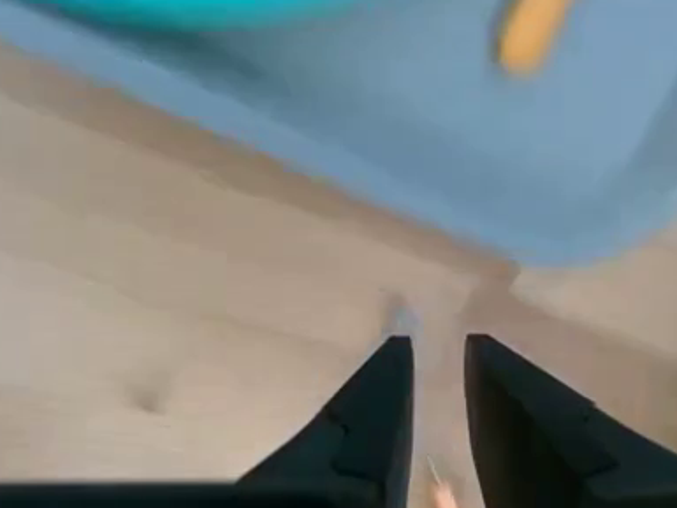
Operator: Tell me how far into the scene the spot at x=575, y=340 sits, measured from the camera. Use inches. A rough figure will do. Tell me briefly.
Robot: 10 in.
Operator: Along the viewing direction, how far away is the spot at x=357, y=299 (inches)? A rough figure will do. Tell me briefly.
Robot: Approximately 9 in.
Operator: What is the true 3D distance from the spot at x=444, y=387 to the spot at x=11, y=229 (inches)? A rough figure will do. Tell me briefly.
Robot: Around 7 in.
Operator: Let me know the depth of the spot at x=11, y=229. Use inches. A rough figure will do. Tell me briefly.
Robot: Estimated at 7 in.
